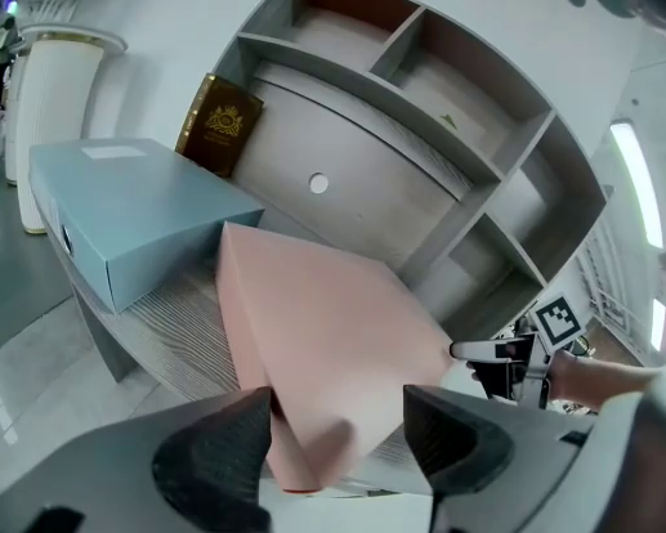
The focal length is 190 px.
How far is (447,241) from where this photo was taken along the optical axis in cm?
34.1

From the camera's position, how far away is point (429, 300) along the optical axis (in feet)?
1.650

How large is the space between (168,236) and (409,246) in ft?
1.541

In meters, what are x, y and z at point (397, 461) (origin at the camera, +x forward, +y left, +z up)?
(0.122, -0.060, -0.181)

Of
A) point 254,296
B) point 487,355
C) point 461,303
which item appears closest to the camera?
point 254,296

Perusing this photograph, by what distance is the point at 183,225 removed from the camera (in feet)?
0.495

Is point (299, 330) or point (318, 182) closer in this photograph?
point (299, 330)

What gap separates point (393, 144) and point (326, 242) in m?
0.281

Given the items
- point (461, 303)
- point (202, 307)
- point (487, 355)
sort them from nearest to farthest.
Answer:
point (202, 307)
point (487, 355)
point (461, 303)

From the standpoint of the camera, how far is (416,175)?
1.357 feet

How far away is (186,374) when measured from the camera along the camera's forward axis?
109 millimetres

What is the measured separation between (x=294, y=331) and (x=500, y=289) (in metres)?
0.558

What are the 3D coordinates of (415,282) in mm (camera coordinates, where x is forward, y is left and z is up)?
(365, -163, -30)

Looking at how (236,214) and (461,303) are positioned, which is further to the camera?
(461,303)

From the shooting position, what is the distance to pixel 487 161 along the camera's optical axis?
0.265 metres

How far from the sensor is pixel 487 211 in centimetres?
29.0

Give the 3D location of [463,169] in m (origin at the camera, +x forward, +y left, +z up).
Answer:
(0.353, -0.274, 0.216)

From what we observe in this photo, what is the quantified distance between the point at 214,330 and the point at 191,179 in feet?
0.694

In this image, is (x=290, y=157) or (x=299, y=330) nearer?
(x=299, y=330)

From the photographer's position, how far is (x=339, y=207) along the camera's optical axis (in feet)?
1.568

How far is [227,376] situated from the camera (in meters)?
0.126

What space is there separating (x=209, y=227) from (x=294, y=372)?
0.170 m

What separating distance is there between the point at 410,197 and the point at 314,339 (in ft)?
1.371
